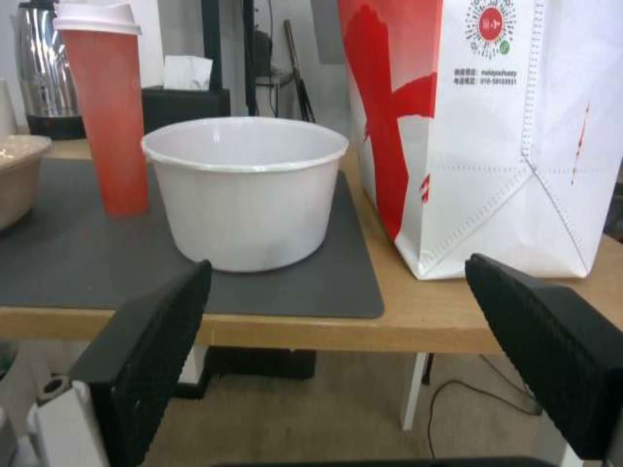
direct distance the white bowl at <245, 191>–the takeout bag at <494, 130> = 24 centimetres
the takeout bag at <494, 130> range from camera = 31 centimetres
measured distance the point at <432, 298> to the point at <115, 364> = 30 centimetres
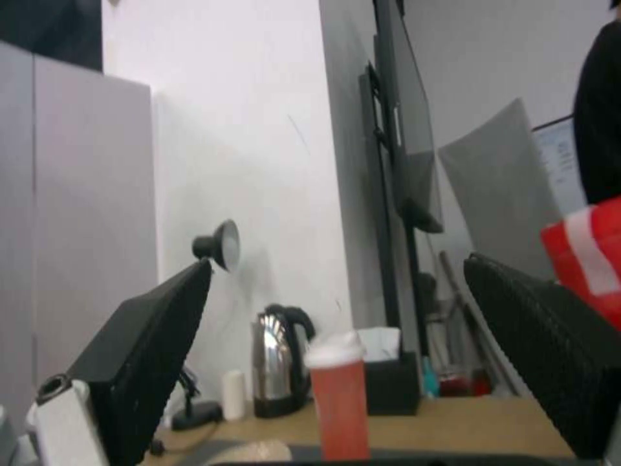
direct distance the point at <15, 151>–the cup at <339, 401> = 131 centimetres
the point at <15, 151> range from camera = 107 centimetres
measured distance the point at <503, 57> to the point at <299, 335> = 286 centimetres
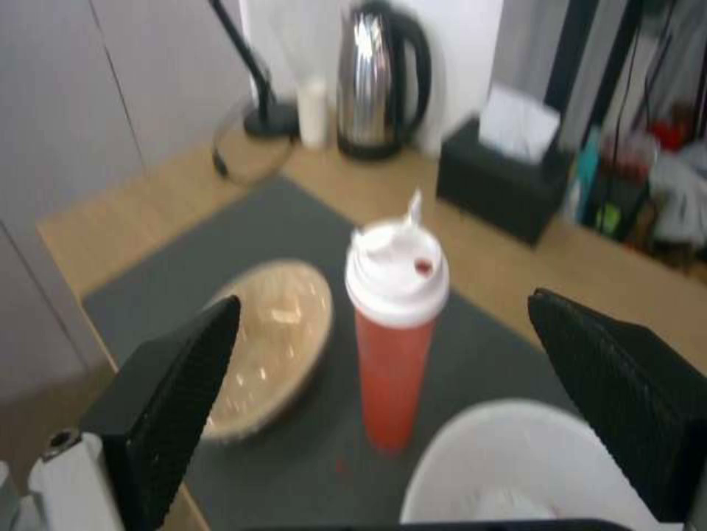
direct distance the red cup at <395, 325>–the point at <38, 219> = 129 centimetres
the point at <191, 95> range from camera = 118 centimetres
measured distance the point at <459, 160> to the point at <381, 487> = 44 centimetres
